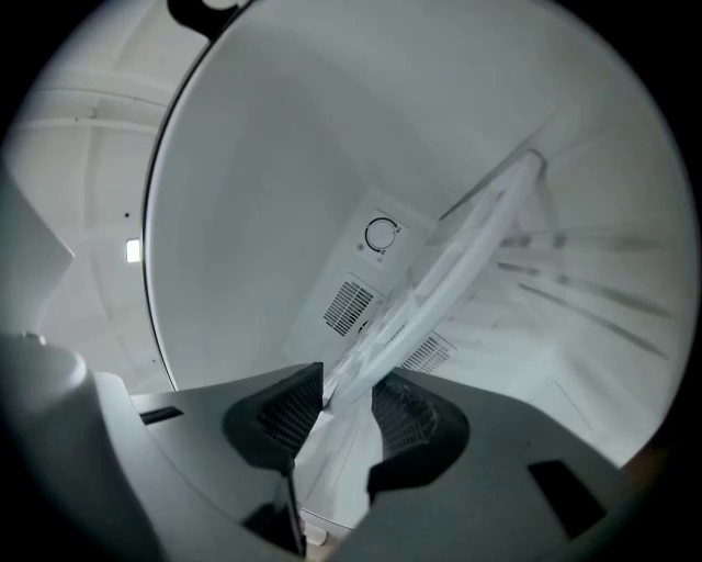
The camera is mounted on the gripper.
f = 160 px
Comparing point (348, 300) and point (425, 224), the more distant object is point (348, 300).
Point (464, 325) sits 194 mm from the camera.
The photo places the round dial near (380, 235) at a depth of 204 mm.
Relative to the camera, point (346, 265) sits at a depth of 229 mm.
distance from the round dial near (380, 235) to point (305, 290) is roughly 131 mm
